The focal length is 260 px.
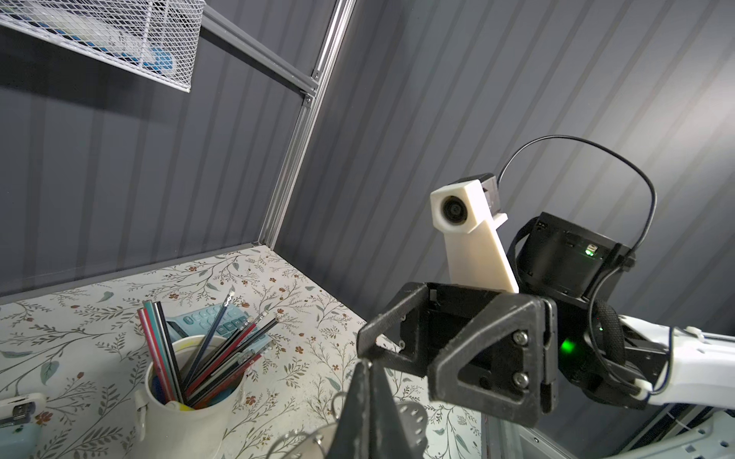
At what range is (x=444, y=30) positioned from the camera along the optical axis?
58.9 centimetres

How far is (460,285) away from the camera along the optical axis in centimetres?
20.2

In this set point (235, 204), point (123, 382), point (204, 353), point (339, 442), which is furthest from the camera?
point (235, 204)

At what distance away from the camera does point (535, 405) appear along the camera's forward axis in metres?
0.147

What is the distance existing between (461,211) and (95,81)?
0.516m

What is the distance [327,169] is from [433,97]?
32.9 cm

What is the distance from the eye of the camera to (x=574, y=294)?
21.2 cm

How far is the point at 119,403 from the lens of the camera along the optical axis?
0.321 meters

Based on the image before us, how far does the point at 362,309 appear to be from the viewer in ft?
2.457

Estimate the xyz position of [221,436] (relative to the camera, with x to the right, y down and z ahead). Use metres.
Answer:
(-0.177, 0.233, 0.310)

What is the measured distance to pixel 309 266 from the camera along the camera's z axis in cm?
80.5

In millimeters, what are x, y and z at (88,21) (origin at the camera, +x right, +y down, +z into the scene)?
(-281, -195, 259)

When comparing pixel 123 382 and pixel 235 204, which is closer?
pixel 123 382

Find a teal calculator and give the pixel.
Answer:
(233, 324)

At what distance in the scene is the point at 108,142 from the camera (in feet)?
1.326

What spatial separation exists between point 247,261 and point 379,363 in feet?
2.214

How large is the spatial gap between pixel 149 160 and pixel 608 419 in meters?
1.043

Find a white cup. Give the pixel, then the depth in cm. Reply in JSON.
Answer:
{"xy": [186, 429], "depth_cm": 25.3}

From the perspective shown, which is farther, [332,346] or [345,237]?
[345,237]
